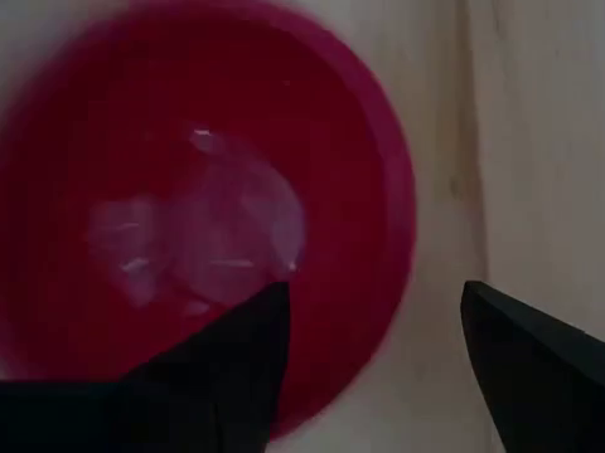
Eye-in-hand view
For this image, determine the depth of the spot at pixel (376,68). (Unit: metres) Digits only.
0.149
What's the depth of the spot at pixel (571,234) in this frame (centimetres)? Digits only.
12.8
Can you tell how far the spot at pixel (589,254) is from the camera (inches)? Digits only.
5.0
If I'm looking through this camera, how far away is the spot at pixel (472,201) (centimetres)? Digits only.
13.6
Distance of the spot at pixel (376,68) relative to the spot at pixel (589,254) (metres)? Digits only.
0.098
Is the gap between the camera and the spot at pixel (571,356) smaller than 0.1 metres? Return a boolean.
True
